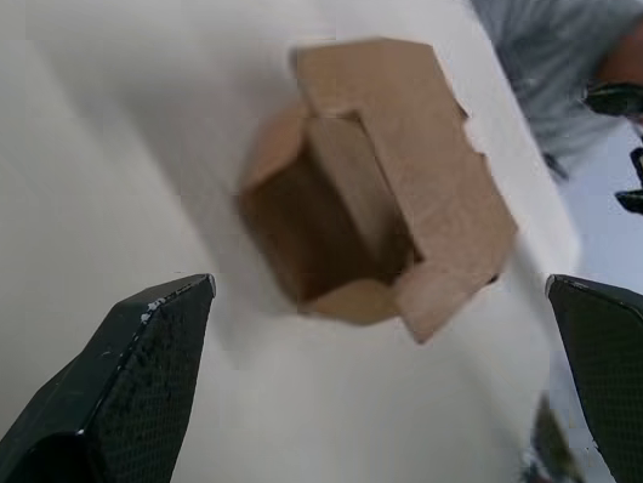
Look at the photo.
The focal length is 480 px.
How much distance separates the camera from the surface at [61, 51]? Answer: 5.2 inches
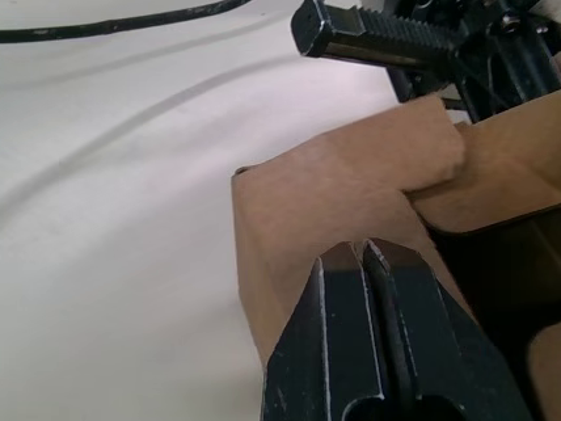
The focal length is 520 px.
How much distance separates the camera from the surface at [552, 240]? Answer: 4.1 inches
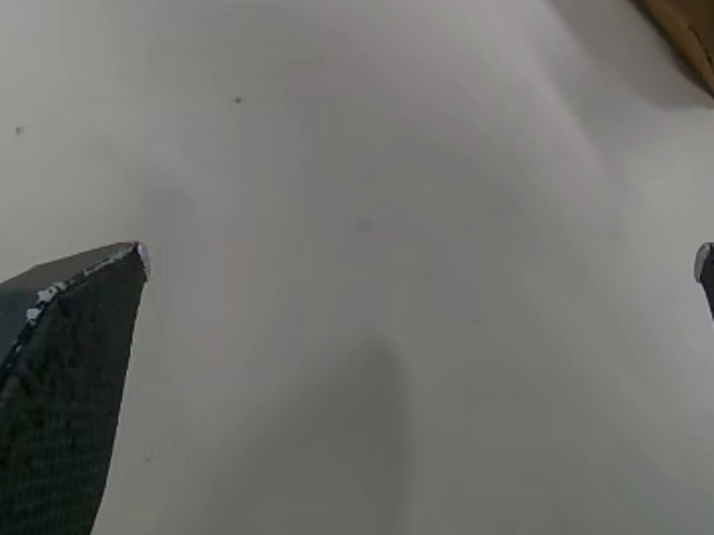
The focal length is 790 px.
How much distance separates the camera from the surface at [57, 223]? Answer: 4.5 inches
